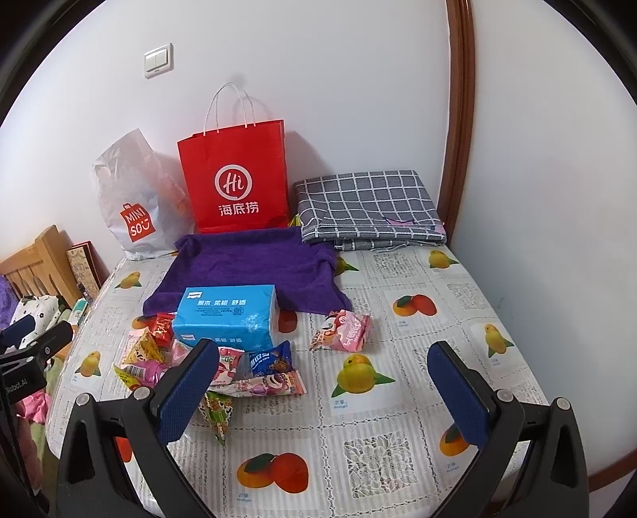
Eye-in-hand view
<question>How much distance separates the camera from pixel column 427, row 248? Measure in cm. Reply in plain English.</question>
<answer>Close to 54.6 centimeters.</answer>
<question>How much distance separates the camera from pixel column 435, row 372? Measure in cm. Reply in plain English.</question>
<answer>Close to 9.7 centimeters.</answer>
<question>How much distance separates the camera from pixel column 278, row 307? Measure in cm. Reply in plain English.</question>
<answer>Close to 39.5 centimeters.</answer>
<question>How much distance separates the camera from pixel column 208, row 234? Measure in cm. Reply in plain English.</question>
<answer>Close to 54.3 centimeters.</answer>
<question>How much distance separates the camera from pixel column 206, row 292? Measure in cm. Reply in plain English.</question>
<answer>Close to 35.7 centimeters.</answer>
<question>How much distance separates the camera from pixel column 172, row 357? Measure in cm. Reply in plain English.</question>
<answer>Close to 29.5 centimeters.</answer>
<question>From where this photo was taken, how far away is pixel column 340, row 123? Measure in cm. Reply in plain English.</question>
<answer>The camera is 54.1 centimeters from pixel column 340, row 123.</answer>
